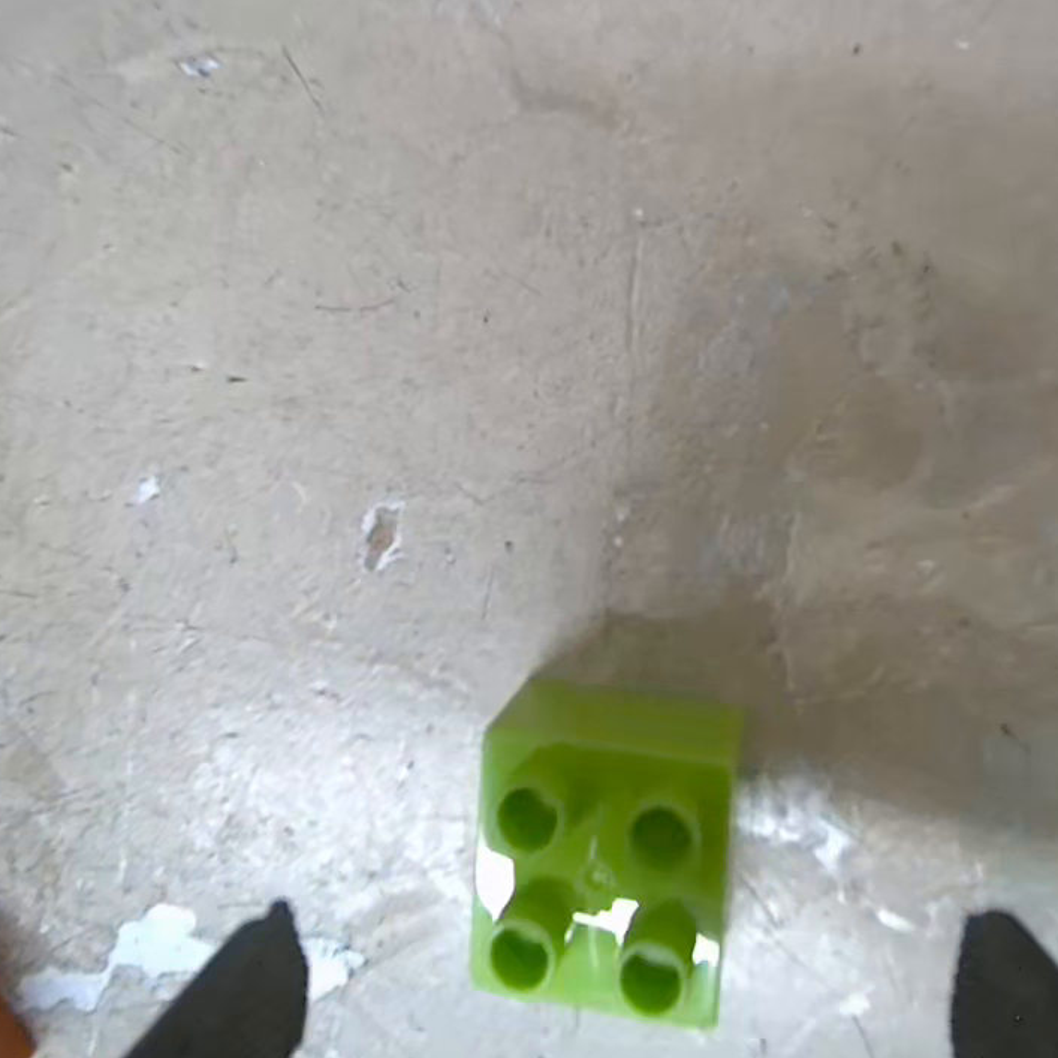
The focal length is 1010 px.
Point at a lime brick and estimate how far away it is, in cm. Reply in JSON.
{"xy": [609, 768], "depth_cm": 12.3}
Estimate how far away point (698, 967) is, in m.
0.122
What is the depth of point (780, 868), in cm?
14.1
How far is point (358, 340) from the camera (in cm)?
14.8
